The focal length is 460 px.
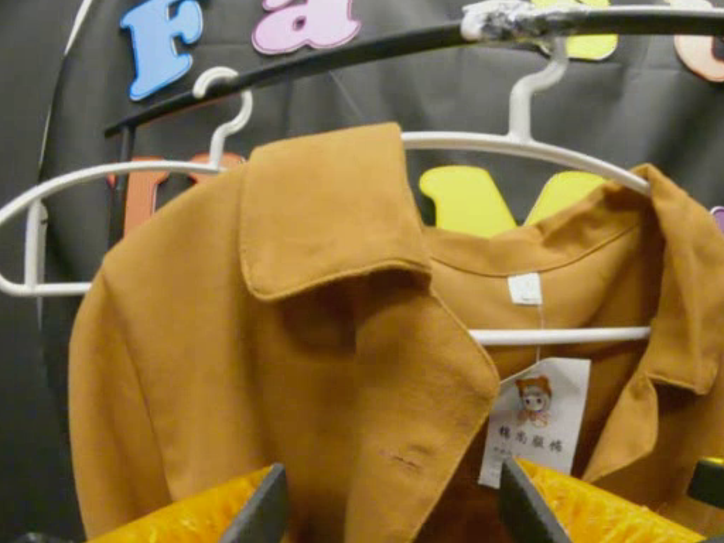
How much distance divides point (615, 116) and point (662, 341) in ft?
2.228

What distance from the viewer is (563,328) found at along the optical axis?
0.614 ft

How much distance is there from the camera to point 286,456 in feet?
0.554

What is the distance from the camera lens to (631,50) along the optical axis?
0.643m

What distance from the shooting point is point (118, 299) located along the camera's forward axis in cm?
15.4

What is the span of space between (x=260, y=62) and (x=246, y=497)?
904mm

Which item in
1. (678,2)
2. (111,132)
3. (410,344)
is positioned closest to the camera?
(410,344)

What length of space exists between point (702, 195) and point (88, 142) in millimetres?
1208

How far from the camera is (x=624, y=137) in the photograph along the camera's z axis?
0.658 metres

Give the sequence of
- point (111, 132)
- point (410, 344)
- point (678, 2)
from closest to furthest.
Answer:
1. point (410, 344)
2. point (111, 132)
3. point (678, 2)

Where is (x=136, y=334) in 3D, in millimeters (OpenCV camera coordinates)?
(-85, 26, 155)

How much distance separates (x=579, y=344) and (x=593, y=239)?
0.189 ft

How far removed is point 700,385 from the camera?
15.6 centimetres

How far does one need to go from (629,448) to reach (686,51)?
2.883 ft

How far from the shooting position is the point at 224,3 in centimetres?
83.2

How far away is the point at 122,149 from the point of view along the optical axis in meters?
0.405

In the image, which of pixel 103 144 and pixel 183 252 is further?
pixel 103 144

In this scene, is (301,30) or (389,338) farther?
(301,30)

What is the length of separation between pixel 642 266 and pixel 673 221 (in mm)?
31

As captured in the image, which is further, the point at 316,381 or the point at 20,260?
the point at 20,260

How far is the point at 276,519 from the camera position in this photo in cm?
12.1

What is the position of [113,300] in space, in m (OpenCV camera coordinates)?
(-0.094, 0.012, 0.154)

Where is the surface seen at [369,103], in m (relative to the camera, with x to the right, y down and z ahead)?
(0.008, -0.342, 0.777)
